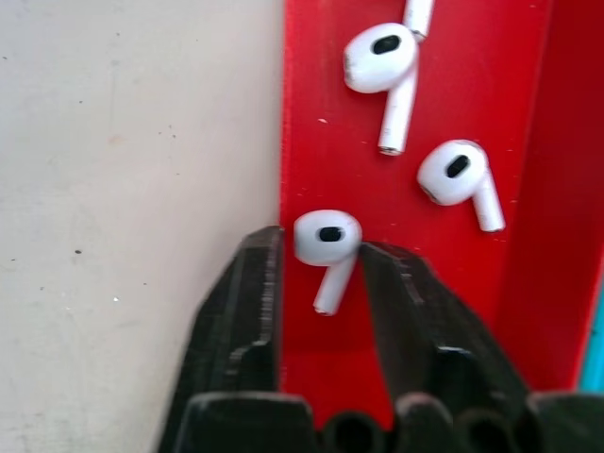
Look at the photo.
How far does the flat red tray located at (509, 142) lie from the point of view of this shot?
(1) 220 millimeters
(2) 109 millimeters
2

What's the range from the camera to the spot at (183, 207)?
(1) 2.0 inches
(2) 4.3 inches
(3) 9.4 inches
2

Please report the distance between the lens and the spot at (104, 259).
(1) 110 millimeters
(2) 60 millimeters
1

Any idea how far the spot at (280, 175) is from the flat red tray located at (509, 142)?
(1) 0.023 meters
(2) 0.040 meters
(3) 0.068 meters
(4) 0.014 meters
3

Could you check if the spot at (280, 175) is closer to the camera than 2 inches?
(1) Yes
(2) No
2

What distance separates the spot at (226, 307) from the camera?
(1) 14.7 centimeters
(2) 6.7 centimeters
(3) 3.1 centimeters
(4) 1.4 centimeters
2

